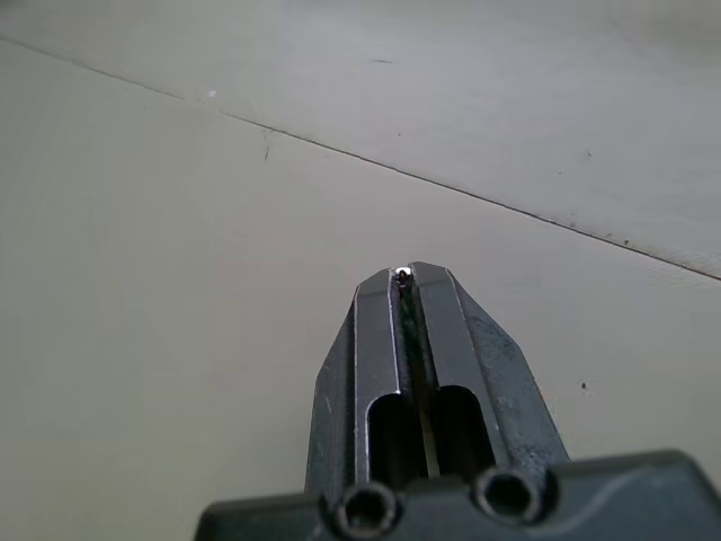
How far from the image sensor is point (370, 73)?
0.173m

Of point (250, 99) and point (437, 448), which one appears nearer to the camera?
point (437, 448)

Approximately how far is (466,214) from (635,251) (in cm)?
4.5

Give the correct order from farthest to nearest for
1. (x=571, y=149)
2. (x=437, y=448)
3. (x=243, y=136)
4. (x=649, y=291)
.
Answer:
(x=243, y=136)
(x=571, y=149)
(x=649, y=291)
(x=437, y=448)

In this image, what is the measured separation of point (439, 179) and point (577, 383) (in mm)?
72

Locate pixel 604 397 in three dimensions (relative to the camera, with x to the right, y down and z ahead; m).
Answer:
(0.052, 0.028, 0.093)

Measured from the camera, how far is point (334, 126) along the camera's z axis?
0.527 feet

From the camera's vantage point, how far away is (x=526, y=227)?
0.125m

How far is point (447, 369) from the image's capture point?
0.210 ft

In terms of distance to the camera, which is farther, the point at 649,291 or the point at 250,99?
the point at 250,99

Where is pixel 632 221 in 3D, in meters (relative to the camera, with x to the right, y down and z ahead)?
(0.073, -0.012, 0.119)

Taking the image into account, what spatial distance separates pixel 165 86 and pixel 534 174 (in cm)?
16.4

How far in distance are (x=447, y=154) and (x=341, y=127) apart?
4.1 cm

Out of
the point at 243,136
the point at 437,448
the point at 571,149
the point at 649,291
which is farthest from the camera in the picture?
the point at 243,136

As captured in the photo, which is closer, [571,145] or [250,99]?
[571,145]

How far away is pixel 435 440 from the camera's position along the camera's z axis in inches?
2.49

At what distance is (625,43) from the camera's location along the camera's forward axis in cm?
16.1

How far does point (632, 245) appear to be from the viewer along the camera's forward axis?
0.115 m

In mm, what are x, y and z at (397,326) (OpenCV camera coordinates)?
(6, 10, 74)

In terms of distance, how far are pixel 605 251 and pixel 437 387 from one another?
78 millimetres

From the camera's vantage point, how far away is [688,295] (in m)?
0.105

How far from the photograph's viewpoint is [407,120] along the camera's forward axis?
0.156m
